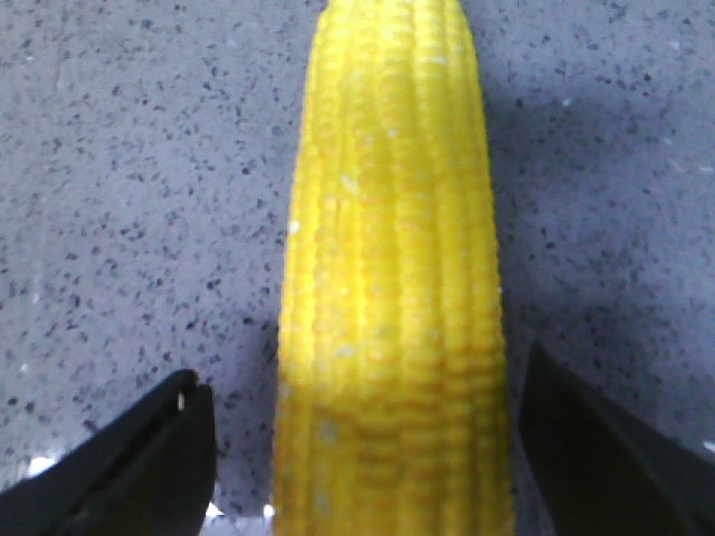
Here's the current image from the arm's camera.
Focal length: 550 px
Q1. How far off are the gripper fingertips from the small bright yellow cob seen at (x=393, y=418)? Use mm.
A1. Around 12 mm

